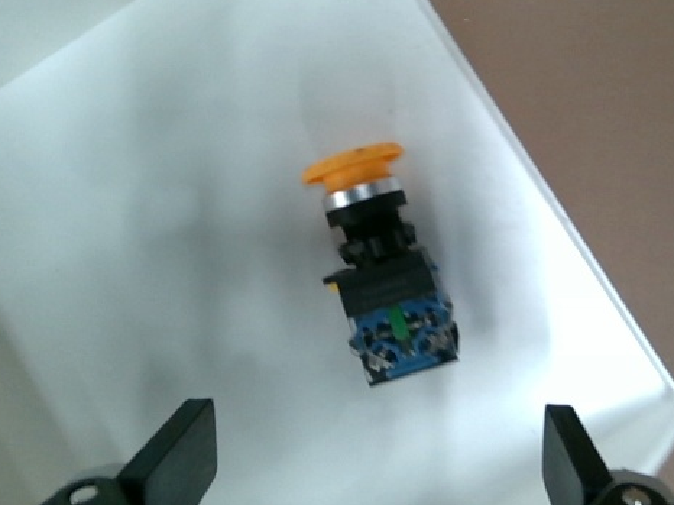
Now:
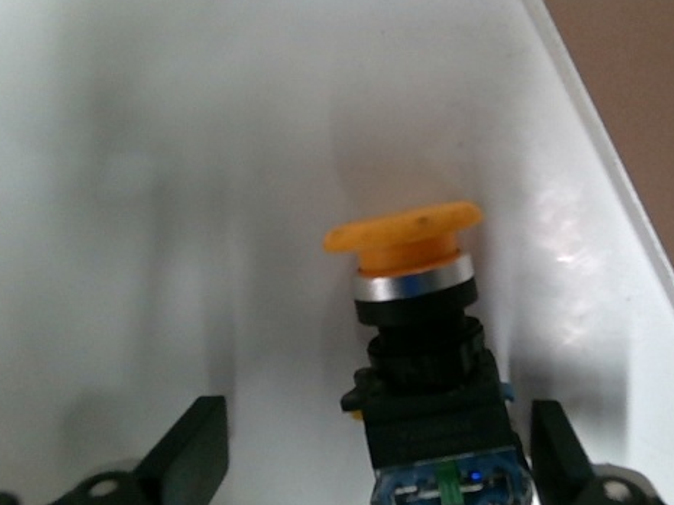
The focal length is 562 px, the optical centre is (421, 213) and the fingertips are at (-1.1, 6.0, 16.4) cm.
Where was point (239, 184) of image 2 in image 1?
[246, 161]
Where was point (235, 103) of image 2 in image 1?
[236, 106]
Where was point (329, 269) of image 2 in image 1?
[311, 203]
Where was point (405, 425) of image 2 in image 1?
[364, 287]
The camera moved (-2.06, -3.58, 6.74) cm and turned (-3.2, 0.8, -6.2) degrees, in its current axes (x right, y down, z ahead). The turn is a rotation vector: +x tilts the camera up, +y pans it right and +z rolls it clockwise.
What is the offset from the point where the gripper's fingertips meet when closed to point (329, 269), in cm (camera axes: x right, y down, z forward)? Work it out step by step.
In image 1: (311, 203)
Lens distortion: small
Without the rotation = (311, 203) rotated by (3.2, -0.8, 6.2) degrees = (306, 159)
Parallax in y = 159 - 269 = -110 px
Pixels from centre = 159 - 213 = -54 px
Depth = (focal length * move down - pixels from centre * move ahead) / parallax = (562 * (-3.58) - (-54) * 6.74) / (-110) = (-2011.96 - (-363.96)) / (-110) = -1648 / (-110) = 15.0 cm
Right of the camera = (x - centre x) * depth / focal length = (329 - 421) * 15.0 / 562 = -2.5 cm
Down from the camera = (y - centre y) * depth / focal length = (269 - 213) * 15.0 / 562 = 1.5 cm
Offset = (right, down, depth) - fingertips = (-2.5, 1.5, 15.0) - (-1.1, 6.0, 16.4) = (-1.4, -4.5, -1.4) cm
Between the fingers? no
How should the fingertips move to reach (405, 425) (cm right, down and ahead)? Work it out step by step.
In image 1: (364, 287)
Lens distortion: small
Without the rotation = (364, 287) rotated by (3.2, -0.8, 6.2) degrees = (350, 248)
Parallax in y = 248 - 425 = -177 px
Pixels from centre = 248 - 213 = 35 px
Depth = (focal length * move down - pixels from centre * move ahead) / parallax = (562 * (-3.58) - 35 * 6.74) / (-177) = (-2011.96 - 235.9) / (-177) = -2247.86 / (-177) = 12.7 cm
Right of the camera = (x - centre x) * depth / focal length = (405 - 421) * 12.7 / 562 = -0.4 cm
Down from the camera = (y - centre y) * depth / focal length = (425 - 213) * 12.7 / 562 = 4.8 cm
Offset = (right, down, depth) - fingertips = (-0.4, 4.8, 12.7) - (-1.1, 6.0, 16.4) = (0.7, -1.2, -3.7) cm
Between the fingers? maybe
